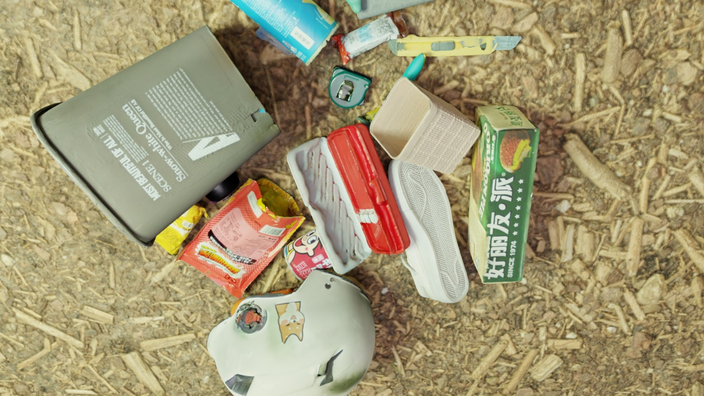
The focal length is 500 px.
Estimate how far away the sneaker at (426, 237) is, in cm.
78.7
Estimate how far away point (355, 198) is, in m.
0.676
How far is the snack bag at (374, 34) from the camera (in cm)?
67.7
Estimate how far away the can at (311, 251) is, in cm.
80.4
